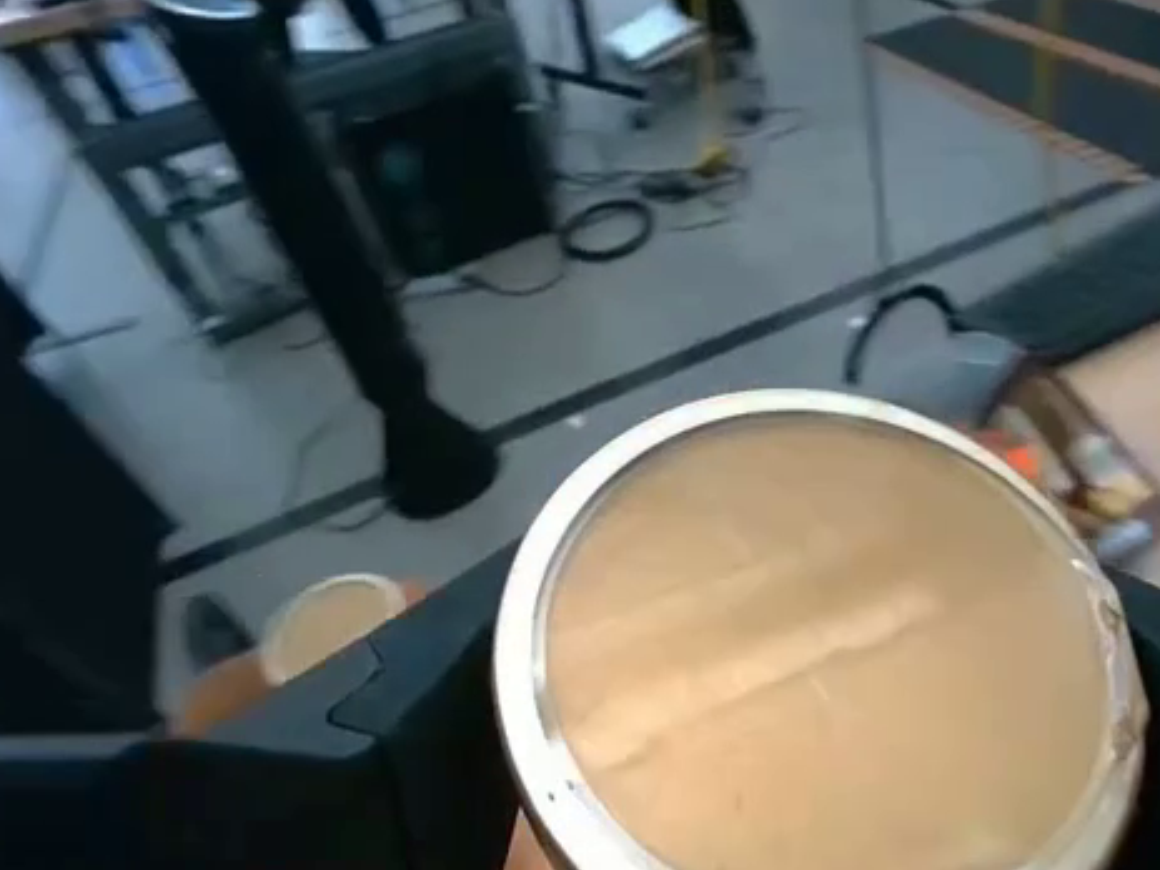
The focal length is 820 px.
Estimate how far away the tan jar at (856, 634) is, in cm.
7.9
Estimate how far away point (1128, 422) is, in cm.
50.9
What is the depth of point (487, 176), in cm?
234.3
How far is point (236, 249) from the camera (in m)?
2.657
